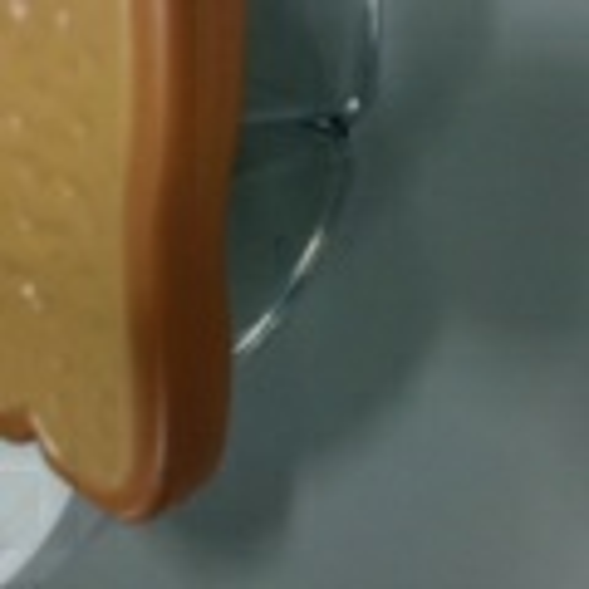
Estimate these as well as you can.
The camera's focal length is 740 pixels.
is point (208, 296) closer than 0.04 m to the camera
Options: Yes | No
No
is point (80, 316) closer than 0.07 m to the camera
Options: Yes | No
No
is point (562, 105) closer than 0.3 m to the camera
Options: Yes | No
Yes
is point (169, 22) closer than 0.1 m to the camera
Options: Yes | No
Yes
is point (409, 22) closer than 0.1 m to the camera
Options: No | Yes
No
is point (365, 311) closer than 0.41 m to the camera
Options: No | Yes
Yes
